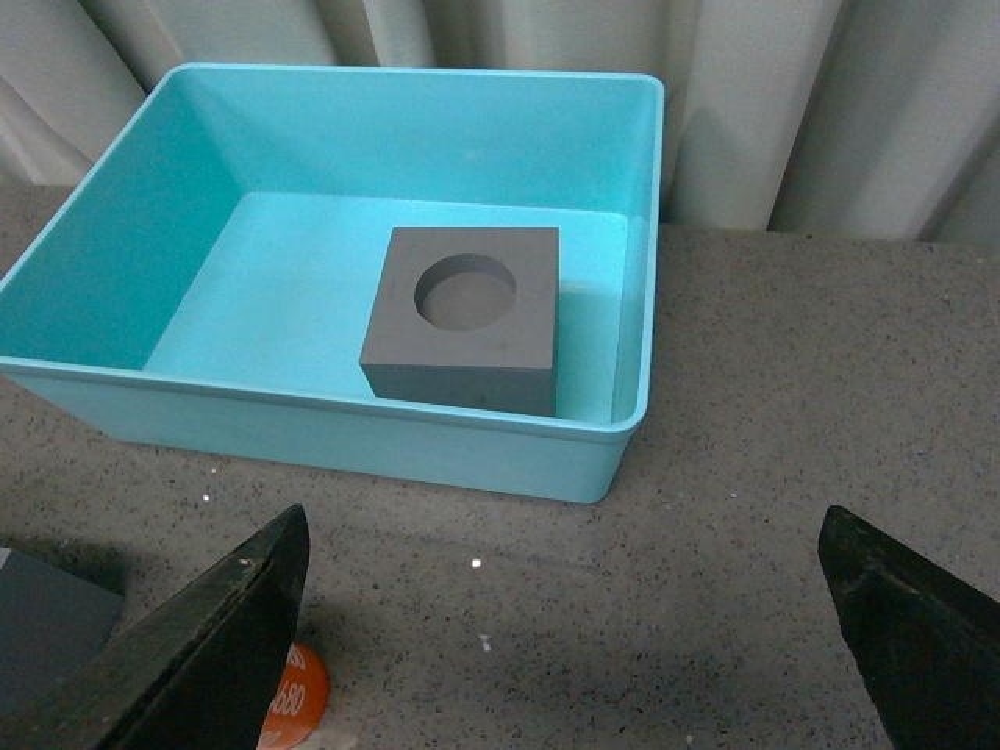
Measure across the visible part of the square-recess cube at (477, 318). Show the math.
Physical size ≈ 8.9 cm
Endpoints: (370, 316), (554, 321)
Size in pixels = √((554 − 370)² + (321 − 316)²) = 184 px
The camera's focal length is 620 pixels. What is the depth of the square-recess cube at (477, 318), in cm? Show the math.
Distance from the camera = focal length × physical size ÷ size in pixels = 620 × 8.9 ÷ 184 = 30.0 cm
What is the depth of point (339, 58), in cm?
40.6
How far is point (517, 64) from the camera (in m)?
0.38
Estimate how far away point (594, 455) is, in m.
0.26
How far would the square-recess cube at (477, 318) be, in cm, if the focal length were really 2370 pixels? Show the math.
Distance from the camera = focal length × physical size ÷ size in pixels = 2370 × 8.9 ÷ 184 = 114.6 cm
